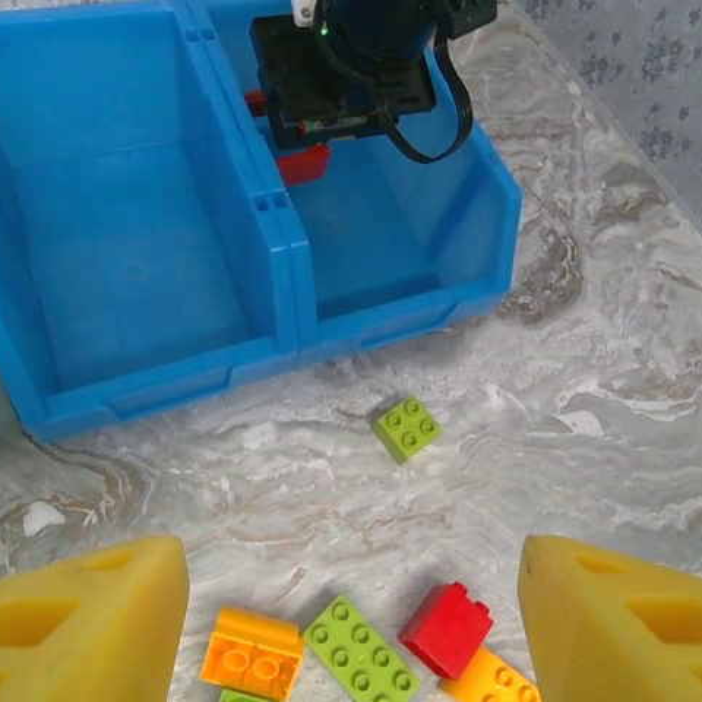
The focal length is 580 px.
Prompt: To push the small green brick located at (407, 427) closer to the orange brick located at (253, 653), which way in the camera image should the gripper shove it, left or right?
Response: Left.

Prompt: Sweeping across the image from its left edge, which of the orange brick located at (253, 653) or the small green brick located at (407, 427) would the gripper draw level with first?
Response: The orange brick.

